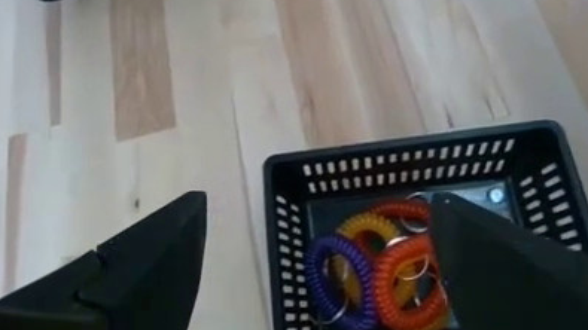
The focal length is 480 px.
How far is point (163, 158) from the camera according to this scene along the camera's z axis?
0.336 m

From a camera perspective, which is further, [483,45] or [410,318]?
[483,45]

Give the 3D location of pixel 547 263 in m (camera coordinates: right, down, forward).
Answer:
(0.037, 0.014, 0.073)

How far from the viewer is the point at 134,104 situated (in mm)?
352

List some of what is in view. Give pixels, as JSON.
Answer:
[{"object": "black bin", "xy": [429, 248]}]

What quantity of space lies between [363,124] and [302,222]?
0.077 meters

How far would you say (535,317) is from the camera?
0.073 meters

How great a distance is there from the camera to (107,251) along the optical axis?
7.4 centimetres

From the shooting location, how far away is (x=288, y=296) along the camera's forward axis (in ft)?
0.849

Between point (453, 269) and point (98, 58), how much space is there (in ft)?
1.132

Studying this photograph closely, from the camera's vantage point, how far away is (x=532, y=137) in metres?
0.257

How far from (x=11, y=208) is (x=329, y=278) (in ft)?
0.762

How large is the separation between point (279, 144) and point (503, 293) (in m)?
0.253

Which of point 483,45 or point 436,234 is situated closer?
point 436,234

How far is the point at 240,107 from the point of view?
340 mm

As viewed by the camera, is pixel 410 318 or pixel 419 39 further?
pixel 419 39

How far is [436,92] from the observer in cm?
32.2

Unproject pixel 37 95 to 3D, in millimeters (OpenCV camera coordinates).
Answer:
(-201, -54, 367)
